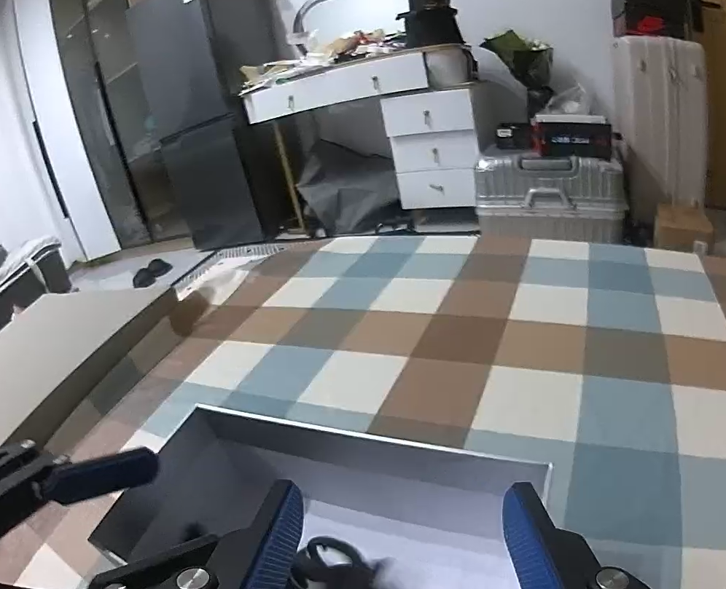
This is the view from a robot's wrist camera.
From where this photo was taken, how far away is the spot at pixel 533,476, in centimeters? 15.3
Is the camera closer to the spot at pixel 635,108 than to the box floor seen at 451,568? nope
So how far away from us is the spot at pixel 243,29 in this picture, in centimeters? 185.2
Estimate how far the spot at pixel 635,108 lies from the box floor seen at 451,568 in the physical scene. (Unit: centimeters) 150.6
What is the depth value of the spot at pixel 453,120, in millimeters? 1525
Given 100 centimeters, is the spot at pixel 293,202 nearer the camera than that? nope
